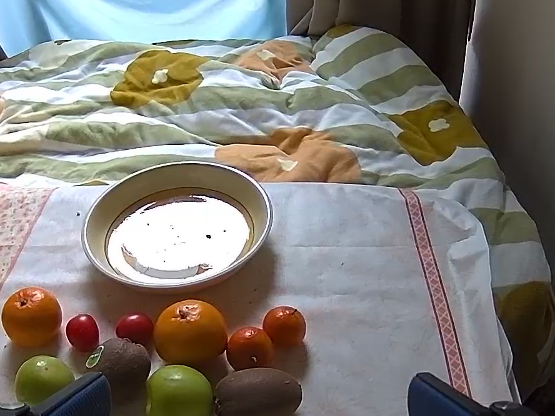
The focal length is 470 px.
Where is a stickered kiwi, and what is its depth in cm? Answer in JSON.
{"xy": [124, 361], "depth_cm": 35.3}
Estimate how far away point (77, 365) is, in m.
0.393
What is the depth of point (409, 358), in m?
0.393
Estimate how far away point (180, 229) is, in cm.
50.8
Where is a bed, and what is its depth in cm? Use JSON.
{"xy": [187, 89], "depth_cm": 104.9}
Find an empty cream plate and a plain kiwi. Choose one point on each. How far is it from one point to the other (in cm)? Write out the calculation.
Empty cream plate: pixel (177, 177), depth ~ 54.8 cm
Plain kiwi: pixel (259, 395), depth ~ 33.8 cm
Difference in the image plane ~ 22.4 cm
Depth difference = 54.8 - 33.8 = 21.0 cm
Straight-line distance = sqrt(difference in the image plane**2 + depth difference**2) = sqrt(22.4**2 + 21.0**2) = 30.7 cm
